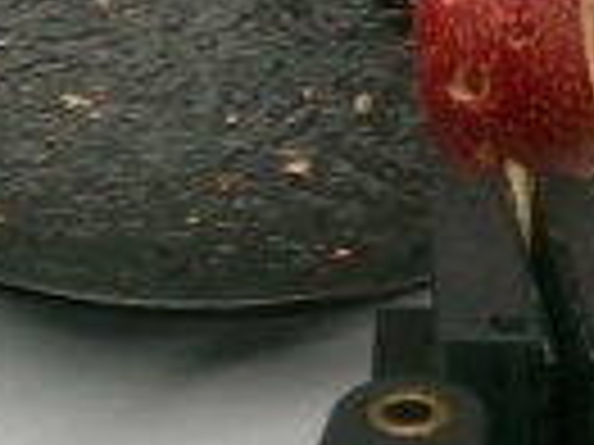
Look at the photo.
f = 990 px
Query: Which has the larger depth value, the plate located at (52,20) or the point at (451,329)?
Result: the plate located at (52,20)
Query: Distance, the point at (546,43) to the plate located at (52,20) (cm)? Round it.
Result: around 17cm
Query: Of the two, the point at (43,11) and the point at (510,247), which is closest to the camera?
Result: the point at (510,247)
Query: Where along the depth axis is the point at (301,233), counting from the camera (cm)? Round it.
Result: around 19cm
